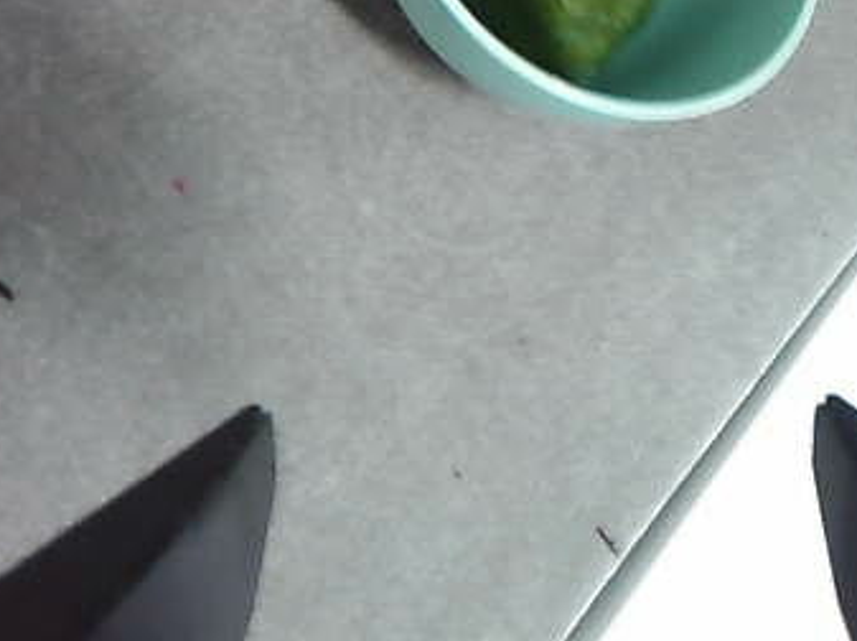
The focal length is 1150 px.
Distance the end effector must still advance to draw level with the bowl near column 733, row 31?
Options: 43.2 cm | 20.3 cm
20.3 cm
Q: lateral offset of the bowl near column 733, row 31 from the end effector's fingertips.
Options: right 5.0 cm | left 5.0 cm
right 5.0 cm
